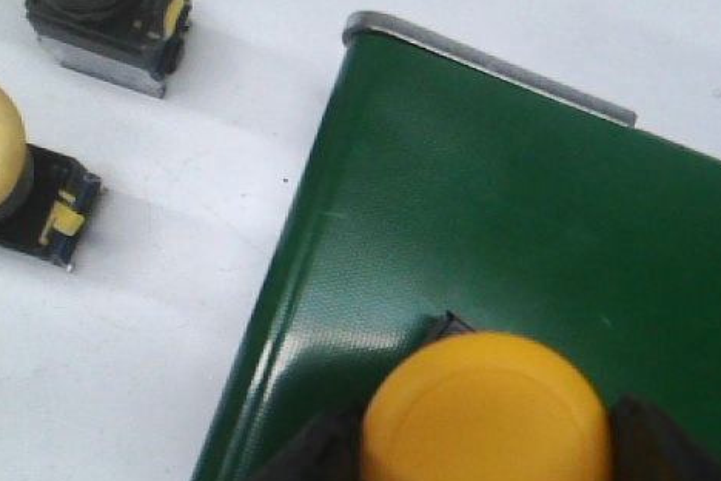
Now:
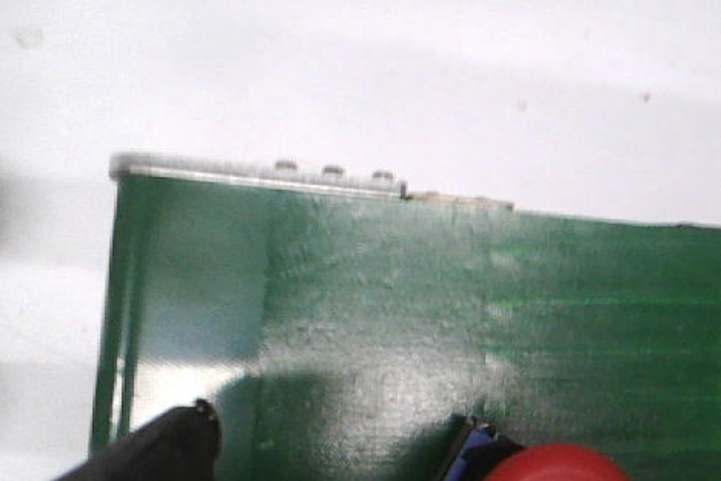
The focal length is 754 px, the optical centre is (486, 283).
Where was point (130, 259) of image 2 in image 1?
[351, 117]
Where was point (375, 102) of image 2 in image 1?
[576, 50]
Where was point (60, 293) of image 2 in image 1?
[229, 153]
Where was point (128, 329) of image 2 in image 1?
[333, 186]
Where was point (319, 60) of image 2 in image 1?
out of view
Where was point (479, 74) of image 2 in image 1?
[683, 51]
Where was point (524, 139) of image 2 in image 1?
[712, 127]
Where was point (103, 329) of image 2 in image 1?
[304, 181]
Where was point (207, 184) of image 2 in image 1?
[445, 62]
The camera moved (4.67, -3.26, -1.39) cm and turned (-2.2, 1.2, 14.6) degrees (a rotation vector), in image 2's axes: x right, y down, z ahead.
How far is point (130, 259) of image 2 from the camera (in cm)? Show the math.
Same point in image 1: (351, 117)
Lens distortion: small
Without the rotation = (351, 117) rotated by (2.2, -1.2, -14.6) degrees = (292, 128)
Parallax in x = 292 - 130 = 162 px
Pixels from centre = 292 - 486 = -194 px
Depth = (focal length · move right - pixels from centre · move ahead) / parallax = (754 · 4.67 - (-194) · (-1.39)) / 162 = (3521.18 - 269.66) / 162 = 3251.52 / 162 = 20.1 cm
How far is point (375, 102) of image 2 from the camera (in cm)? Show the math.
Same point in image 1: (576, 50)
Lens distortion: small
Without the rotation = (576, 50) rotated by (2.2, -1.2, -14.6) degrees = (495, 5)
Parallax in x = 495 - 375 = 120 px
Pixels from centre = 495 - 486 = 9 px
Depth = (focal length · move right - pixels from centre · move ahead) / parallax = (754 · 4.67 - 9 · (-1.39)) / 120 = (3521.18 - (-12.51)) / 120 = 3533.69 / 120 = 29.4 cm
